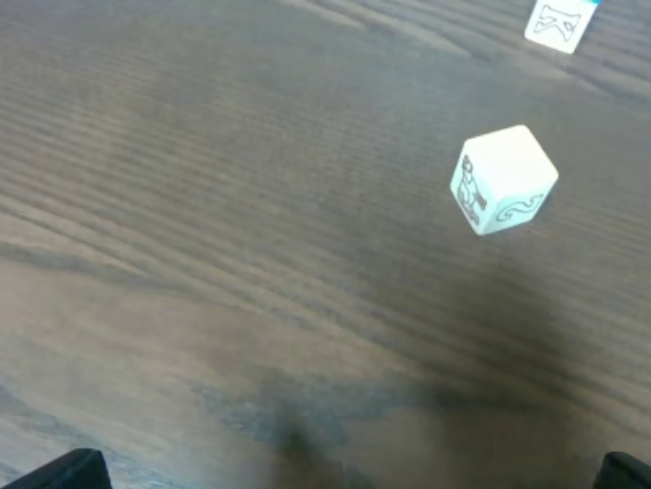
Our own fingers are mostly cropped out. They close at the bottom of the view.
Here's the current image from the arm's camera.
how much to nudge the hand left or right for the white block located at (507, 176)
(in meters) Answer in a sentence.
Centering the tool tip on the white block located at (507, 176) calls for a sideways translation of 0.06 m to the right.
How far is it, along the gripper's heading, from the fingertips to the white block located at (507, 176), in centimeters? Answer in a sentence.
The gripper's remaining advance to be level with the white block located at (507, 176) is 14 cm.
